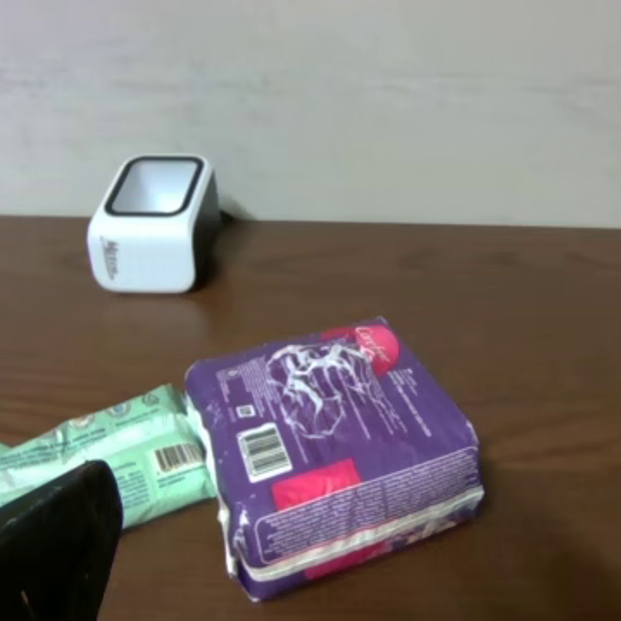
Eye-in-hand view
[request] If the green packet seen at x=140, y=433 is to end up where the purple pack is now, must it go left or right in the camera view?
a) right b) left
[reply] a
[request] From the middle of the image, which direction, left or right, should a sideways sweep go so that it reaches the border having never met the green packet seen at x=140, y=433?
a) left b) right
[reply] b
